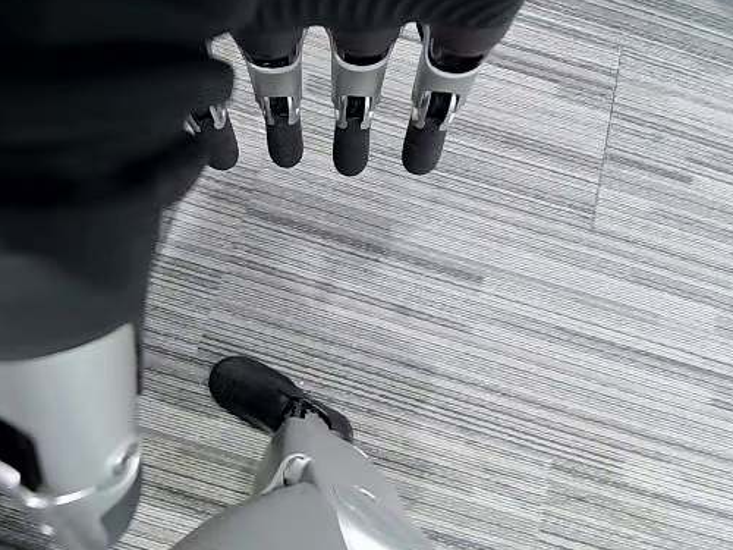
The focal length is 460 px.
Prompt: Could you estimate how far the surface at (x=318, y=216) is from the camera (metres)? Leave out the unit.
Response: 0.586

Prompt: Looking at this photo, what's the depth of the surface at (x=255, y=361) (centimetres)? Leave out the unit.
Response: 53.2

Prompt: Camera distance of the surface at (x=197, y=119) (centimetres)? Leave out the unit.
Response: 14.5

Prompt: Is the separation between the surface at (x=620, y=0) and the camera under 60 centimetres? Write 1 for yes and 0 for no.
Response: 0

